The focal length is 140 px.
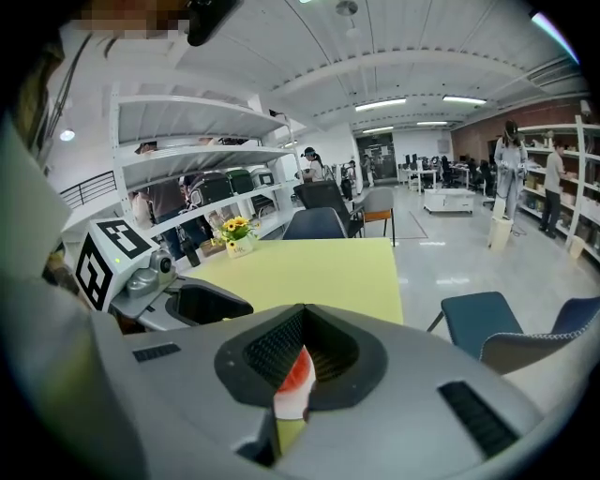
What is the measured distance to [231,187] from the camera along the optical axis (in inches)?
44.28

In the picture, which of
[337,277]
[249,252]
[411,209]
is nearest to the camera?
[337,277]

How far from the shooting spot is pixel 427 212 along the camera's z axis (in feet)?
7.847

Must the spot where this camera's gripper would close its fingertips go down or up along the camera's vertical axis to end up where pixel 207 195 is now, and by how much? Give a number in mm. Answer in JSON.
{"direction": "up", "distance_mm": 371}

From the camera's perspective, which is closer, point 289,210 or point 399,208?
point 289,210

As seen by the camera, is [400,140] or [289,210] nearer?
[289,210]

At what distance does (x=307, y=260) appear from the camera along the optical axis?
493 mm

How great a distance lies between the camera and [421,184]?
3.915 m

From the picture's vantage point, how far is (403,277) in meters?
1.256

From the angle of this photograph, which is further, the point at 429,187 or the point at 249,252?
the point at 429,187

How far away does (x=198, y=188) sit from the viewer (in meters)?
0.913

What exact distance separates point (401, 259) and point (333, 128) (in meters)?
5.224

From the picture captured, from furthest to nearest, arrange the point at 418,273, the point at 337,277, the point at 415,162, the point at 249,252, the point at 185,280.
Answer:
the point at 415,162 > the point at 418,273 > the point at 249,252 > the point at 337,277 > the point at 185,280

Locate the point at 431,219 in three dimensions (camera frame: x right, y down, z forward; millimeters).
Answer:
(2380, -317, 2084)

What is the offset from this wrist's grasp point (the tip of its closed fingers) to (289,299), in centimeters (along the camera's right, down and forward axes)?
(-2.7, 10.4, 23.2)

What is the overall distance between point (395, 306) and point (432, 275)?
1.464 meters

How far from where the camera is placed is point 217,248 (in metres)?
1.092

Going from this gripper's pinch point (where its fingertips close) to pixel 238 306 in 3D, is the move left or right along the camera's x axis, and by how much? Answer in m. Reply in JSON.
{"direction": "left", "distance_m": 0.086}

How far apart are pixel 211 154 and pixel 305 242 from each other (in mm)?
1081

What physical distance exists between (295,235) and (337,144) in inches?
204.85

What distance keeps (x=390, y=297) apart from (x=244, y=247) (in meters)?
0.586

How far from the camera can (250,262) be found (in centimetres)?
56.0

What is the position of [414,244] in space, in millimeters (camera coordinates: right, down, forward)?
(1533, 99, 1652)

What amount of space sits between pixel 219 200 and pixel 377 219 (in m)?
1.673

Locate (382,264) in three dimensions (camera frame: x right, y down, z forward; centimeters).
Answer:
(22.9, 8.0, 37.2)

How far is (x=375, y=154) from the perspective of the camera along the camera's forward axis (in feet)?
16.143

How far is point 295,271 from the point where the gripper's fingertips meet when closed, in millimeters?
342
